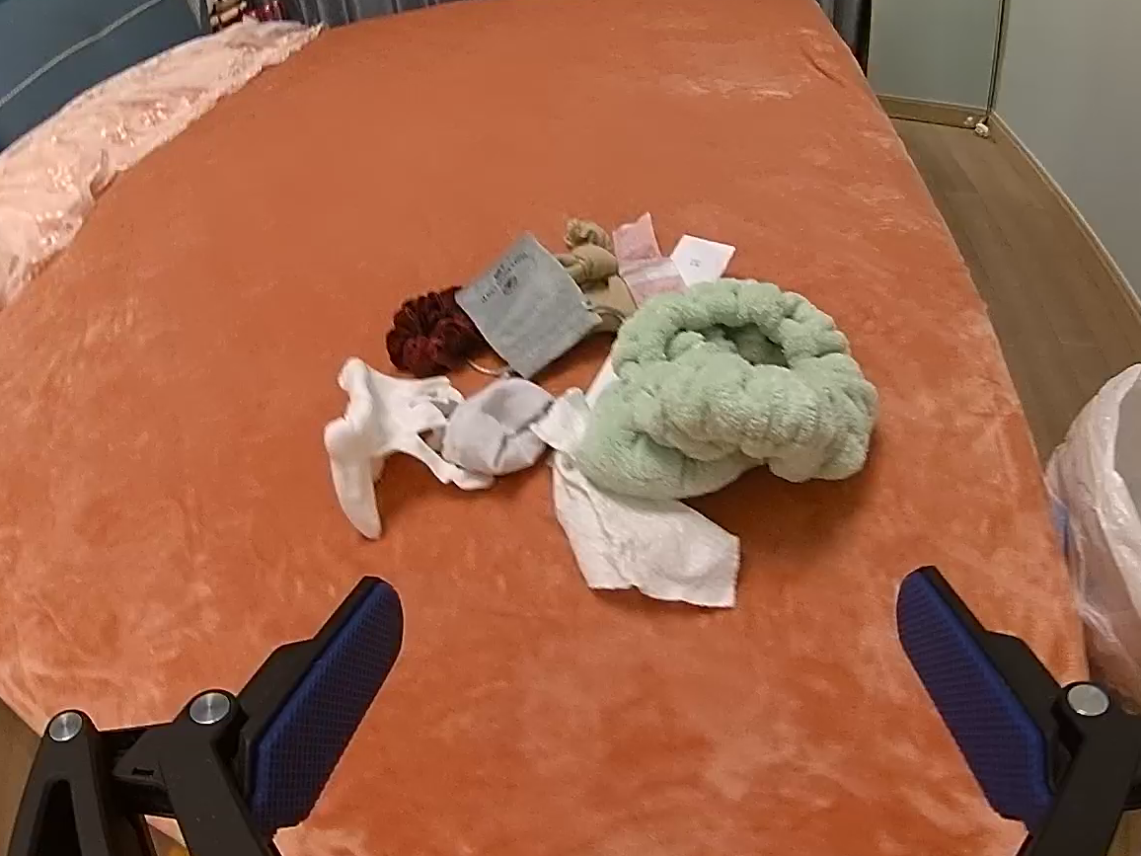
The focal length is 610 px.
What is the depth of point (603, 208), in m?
0.56
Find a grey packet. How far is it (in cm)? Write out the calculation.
Pixel: (530, 310)
Opposite edges: (488, 342), (567, 275)
Apparent size = √((567 - 488)² + (342 - 275)²) = 104 px
Real size ≈ 7.5 cm
Distance from the camera = focal length · real size / apparent size = 610 · 7.5 / 104 = 44.0 cm
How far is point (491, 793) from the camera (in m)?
0.24
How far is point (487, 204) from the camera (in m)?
0.58
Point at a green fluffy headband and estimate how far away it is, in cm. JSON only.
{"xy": [732, 377], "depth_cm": 27.2}
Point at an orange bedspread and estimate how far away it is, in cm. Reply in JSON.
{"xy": [623, 801], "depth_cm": 23.6}
